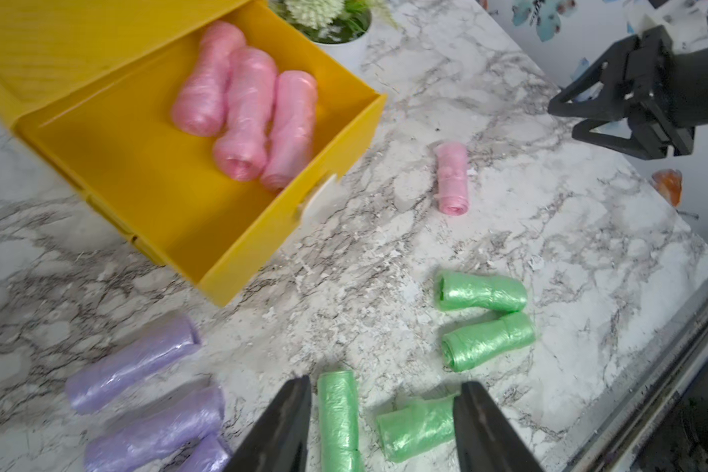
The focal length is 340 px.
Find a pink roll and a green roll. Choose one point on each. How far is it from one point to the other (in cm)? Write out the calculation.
Pink roll: pixel (199, 113), depth ≈ 25.8 cm
Green roll: pixel (475, 343), depth ≈ 36.7 cm
Gap in the image plane ≈ 32.1 cm
Depth gap = 36.7 - 25.8 = 10.9 cm
Distance = √(gap in the image plane² + depth gap²) = √(32.1² + 10.9²) = 33.9 cm
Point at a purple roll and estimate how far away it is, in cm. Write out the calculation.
Position in the image: (119, 370)
Edges: (122, 348), (141, 380)
Span in the image = √((141 - 122)² + (380 - 348)²) = 37 px
True span ≈ 3.2 cm
Distance from the camera = focal length · true span / span in the image = 340 · 3.2 / 37 = 29.4 cm
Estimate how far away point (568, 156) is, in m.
0.571
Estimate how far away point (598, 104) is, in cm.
28.3
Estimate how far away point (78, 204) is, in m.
0.389
